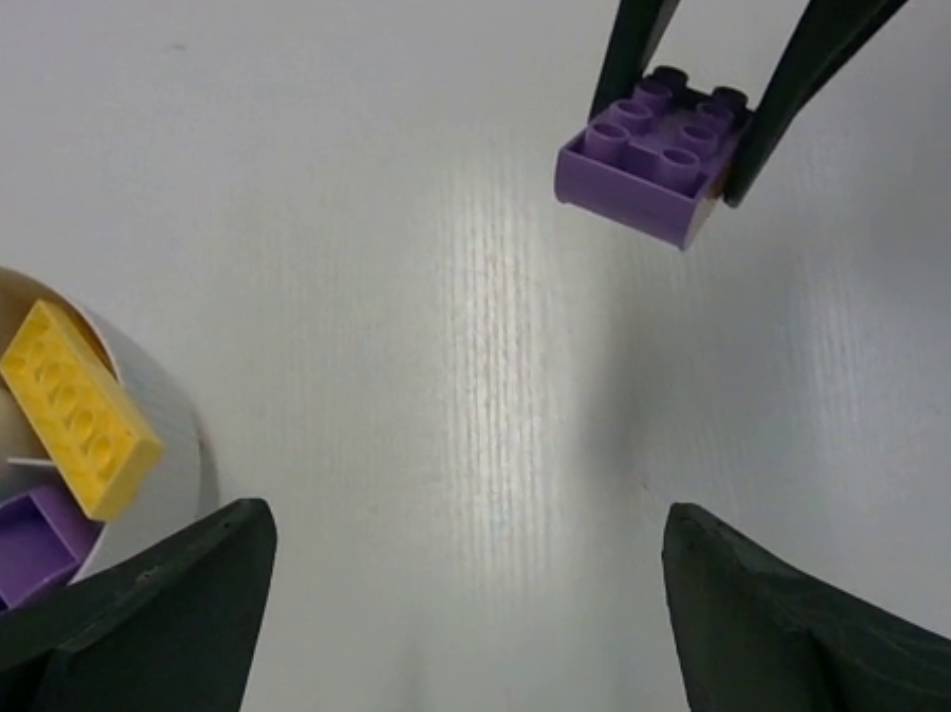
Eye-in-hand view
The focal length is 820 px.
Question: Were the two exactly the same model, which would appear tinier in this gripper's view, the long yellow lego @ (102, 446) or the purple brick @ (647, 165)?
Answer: The long yellow lego.

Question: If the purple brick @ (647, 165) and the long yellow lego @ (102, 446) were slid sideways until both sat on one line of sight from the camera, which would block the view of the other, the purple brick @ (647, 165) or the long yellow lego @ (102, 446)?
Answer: The purple brick.

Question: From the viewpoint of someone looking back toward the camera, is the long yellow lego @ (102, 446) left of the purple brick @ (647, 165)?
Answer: No.

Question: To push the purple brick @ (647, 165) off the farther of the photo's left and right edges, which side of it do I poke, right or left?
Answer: Right.

